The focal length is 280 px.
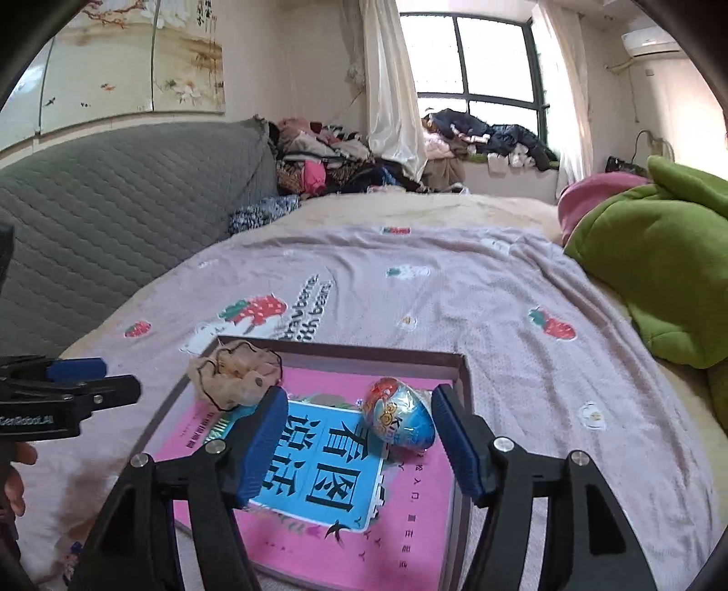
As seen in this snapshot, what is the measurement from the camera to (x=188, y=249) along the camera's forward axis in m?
0.865

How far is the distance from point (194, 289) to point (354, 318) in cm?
38.8

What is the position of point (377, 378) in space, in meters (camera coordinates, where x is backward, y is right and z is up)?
(-0.288, 0.016, -0.063)

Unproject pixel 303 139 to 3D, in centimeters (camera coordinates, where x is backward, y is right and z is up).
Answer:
(-148.7, -36.9, 113.7)

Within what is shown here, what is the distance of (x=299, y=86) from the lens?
1887 mm

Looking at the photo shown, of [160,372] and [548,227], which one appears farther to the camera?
[548,227]

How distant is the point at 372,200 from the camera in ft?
3.991

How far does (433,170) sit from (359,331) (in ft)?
7.333

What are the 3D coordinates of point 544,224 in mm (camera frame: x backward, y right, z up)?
(-774, 630, 323)

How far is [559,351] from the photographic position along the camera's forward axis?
0.276 metres

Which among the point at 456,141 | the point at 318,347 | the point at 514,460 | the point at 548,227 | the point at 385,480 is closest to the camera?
the point at 514,460

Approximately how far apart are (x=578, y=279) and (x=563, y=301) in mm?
57

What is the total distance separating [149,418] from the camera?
254mm

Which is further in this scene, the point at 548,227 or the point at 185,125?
the point at 185,125

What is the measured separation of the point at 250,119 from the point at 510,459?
1904 mm

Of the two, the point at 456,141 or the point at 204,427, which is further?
the point at 456,141

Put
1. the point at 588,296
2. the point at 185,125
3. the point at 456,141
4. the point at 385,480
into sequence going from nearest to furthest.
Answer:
the point at 385,480 < the point at 588,296 < the point at 185,125 < the point at 456,141

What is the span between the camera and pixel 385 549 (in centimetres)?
14.7

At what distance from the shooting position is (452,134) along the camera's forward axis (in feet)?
6.816

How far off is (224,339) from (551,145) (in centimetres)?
341.1

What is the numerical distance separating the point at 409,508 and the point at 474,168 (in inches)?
103.66

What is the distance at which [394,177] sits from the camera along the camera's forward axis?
182.3 cm

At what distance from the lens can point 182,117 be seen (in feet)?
3.002
